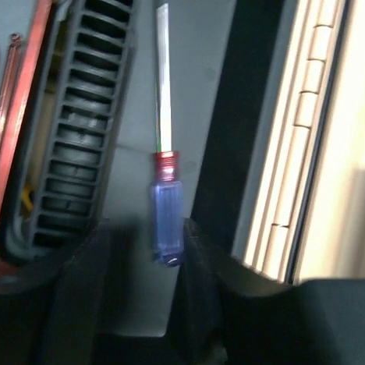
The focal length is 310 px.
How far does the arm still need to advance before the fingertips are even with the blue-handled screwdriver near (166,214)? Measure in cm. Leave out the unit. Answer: 3.1
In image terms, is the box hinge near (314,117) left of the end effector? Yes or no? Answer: No
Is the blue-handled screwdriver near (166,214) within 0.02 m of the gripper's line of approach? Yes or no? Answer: No
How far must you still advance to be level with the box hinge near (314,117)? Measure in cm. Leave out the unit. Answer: 5.9
